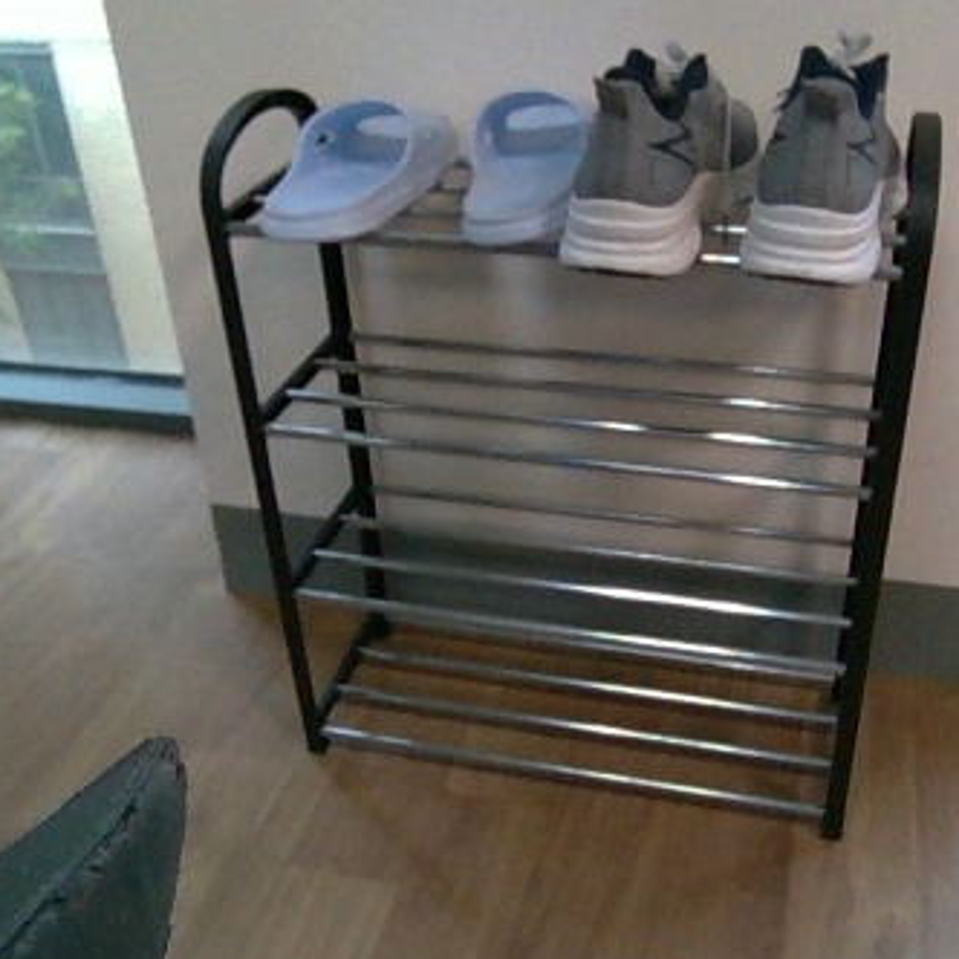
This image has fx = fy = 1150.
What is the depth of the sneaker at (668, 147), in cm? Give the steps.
Real size ~ 15.4 cm
Endpoints: (642, 272), (688, 60)
Size in the image = sqrt((688 - 642)**2 + (272 - 60)**2) = 217 px
Depth = focal length * real size / size in the image = 1150 * 15.4 / 217 = 81.6 cm
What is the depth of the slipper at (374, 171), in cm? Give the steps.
Real size ~ 12.2 cm
Endpoints: (287, 171), (443, 171)
Size in the image = 443 - 287 = 156 px
Depth = focal length * real size / size in the image = 1150 * 12.2 / 156 = 89.9 cm
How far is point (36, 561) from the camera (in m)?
1.47
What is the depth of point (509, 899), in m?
1.01
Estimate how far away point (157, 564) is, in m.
1.46
